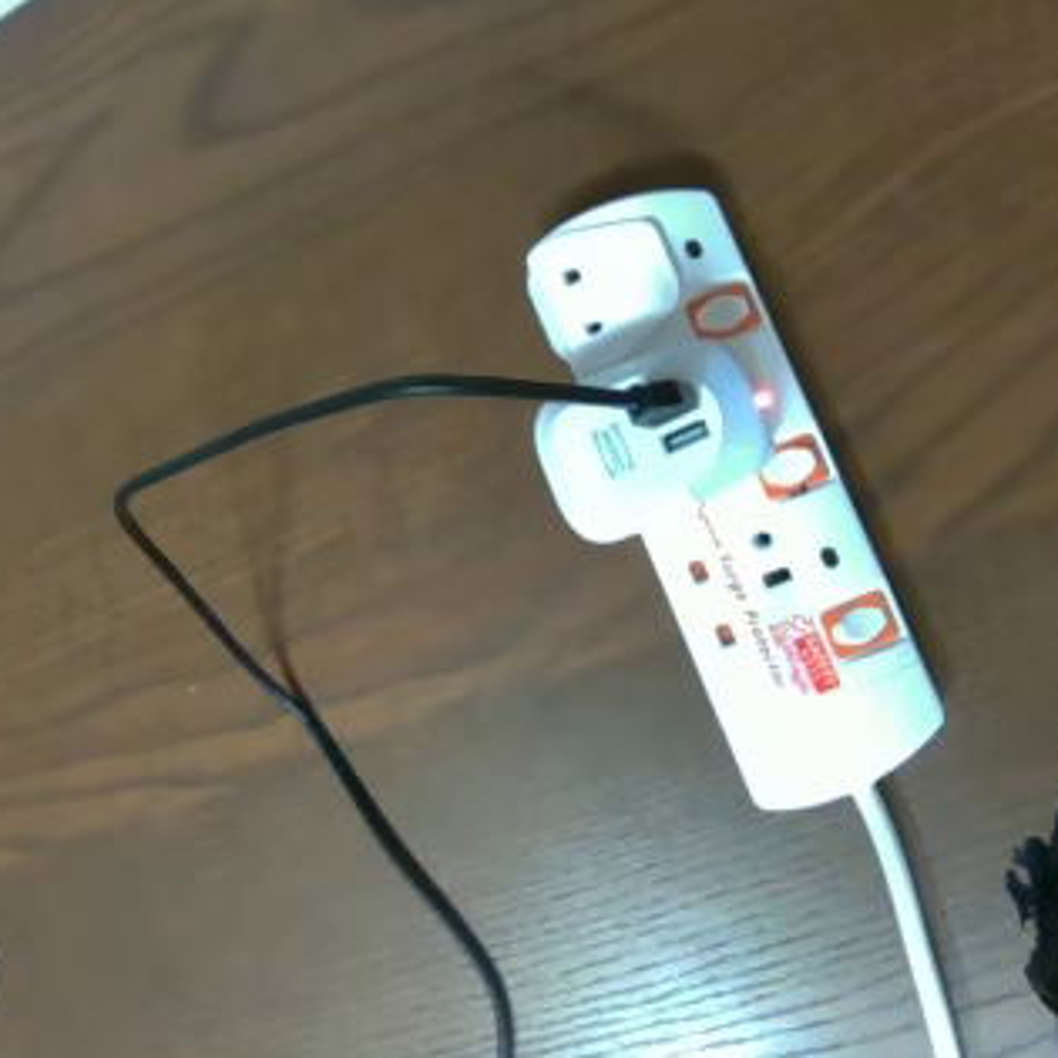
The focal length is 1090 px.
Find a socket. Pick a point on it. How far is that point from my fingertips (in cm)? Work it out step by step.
Where the fingertips would meet: at (451, 916), depth ~ 9.5 cm
Socket: at (646, 297), depth ~ 35.6 cm
Ahead = object depth - fingertip depth = 35.6 - 9.5 = 26.1 cm
Right of the fingertips ~ 6.3 cm
Down from the fingertips ~ -10.6 cm
Total distance = sqrt(ahead**2 + right**2 + down**2) = sqrt(26.1**2 + 6.3**2 + (-10.6)**2) = 28.9 cm
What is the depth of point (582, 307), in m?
0.364
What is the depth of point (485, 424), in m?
0.406
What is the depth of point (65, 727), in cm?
47.4
